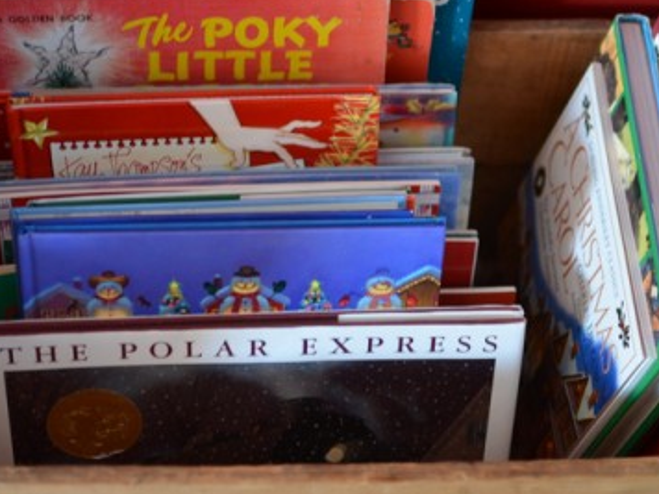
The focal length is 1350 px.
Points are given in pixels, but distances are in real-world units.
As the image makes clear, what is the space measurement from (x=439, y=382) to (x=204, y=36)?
32cm

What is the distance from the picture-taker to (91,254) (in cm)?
100

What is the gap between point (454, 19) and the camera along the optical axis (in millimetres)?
1126

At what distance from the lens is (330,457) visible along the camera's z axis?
1070 mm

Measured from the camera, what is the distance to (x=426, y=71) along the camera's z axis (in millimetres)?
1139

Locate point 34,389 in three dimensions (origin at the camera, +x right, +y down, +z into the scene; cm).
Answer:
(-22, 11, 100)

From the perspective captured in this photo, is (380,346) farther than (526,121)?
No

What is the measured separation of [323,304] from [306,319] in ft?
0.22

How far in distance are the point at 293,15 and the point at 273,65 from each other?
49 mm

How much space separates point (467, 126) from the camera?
1269 millimetres

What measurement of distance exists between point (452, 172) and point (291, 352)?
0.20 meters

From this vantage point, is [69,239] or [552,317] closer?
[69,239]

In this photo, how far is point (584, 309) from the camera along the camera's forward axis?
3.60 feet

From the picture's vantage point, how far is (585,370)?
42.9 inches

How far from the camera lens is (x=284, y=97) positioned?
1.05 meters

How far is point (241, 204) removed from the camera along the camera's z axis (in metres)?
1.02

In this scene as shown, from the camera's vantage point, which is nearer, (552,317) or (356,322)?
(356,322)

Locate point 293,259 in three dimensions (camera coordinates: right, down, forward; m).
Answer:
(-0.03, 0.01, 1.02)

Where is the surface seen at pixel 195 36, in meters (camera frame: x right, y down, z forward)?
(-0.10, -0.16, 1.05)

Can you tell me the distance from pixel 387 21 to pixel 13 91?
297 mm

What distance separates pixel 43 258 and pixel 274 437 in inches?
9.0
